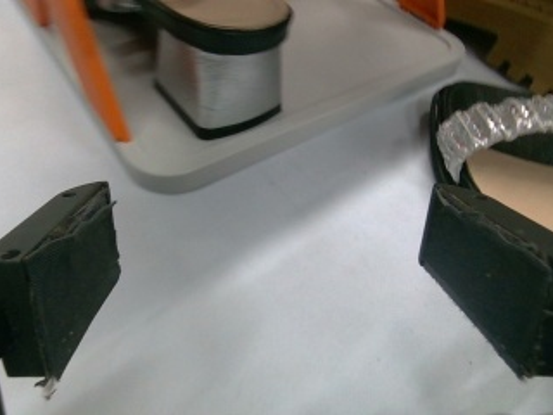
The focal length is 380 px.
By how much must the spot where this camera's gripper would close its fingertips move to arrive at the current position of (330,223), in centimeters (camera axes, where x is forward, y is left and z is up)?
(5.7, -2.3, -0.5)

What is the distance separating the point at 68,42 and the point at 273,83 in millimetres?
91

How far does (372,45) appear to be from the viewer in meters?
0.248

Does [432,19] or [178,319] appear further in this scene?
[432,19]

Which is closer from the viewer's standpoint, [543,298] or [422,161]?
[543,298]

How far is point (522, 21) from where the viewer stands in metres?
0.247

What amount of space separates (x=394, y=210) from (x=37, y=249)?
5.99 inches

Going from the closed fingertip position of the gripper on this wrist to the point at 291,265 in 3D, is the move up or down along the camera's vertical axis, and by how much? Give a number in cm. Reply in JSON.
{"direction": "down", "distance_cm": 2.1}

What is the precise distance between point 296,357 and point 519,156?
0.151m

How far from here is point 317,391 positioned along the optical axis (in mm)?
126

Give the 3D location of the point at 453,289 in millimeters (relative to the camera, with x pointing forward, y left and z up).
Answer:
(91, -41, -19)

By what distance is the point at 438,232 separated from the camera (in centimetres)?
9.5

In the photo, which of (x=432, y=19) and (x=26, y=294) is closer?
(x=26, y=294)

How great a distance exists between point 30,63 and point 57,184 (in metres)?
0.093

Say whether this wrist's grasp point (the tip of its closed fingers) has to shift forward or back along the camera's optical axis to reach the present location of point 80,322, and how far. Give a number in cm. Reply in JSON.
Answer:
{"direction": "back", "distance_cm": 3.6}

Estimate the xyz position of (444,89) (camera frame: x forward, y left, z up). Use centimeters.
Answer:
(21.7, -9.3, 6.6)

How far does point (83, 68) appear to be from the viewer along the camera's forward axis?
14.9cm

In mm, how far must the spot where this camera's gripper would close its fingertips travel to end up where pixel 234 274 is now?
45

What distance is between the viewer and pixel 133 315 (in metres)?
0.129

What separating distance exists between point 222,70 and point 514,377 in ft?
0.524

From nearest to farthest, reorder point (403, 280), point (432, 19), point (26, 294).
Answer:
point (26, 294) < point (403, 280) < point (432, 19)

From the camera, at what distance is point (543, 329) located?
0.071m

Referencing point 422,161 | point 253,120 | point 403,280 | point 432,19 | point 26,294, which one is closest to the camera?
point 26,294

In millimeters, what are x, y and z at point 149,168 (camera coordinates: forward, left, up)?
(156, 54, 17)

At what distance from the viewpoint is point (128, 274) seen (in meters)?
0.138

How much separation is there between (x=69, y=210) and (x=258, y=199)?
99 mm

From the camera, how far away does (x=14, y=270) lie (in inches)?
2.38
